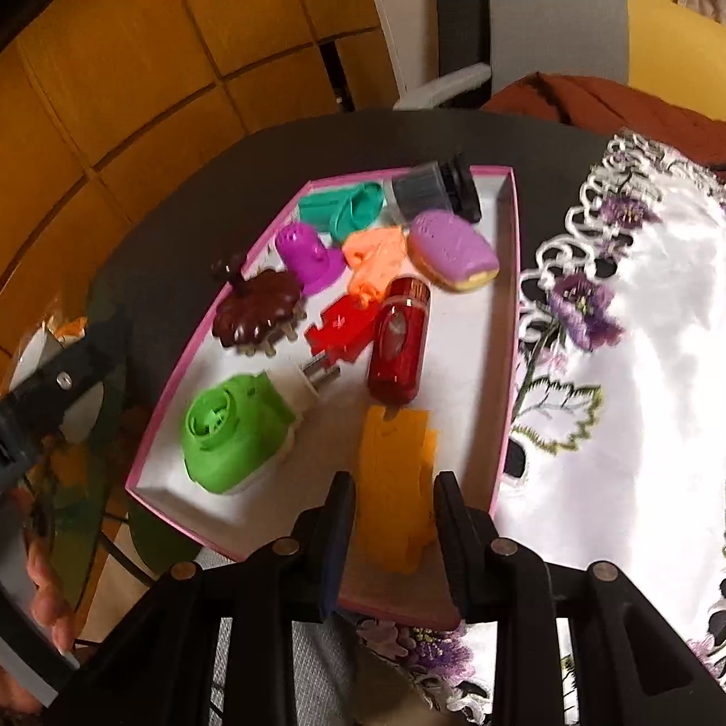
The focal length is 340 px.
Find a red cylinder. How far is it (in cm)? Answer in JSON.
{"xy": [402, 321], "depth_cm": 16.7}
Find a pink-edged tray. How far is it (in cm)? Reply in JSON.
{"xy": [471, 341], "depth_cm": 18.1}
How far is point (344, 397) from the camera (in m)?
0.18
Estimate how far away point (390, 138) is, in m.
0.35
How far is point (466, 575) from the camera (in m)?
0.07
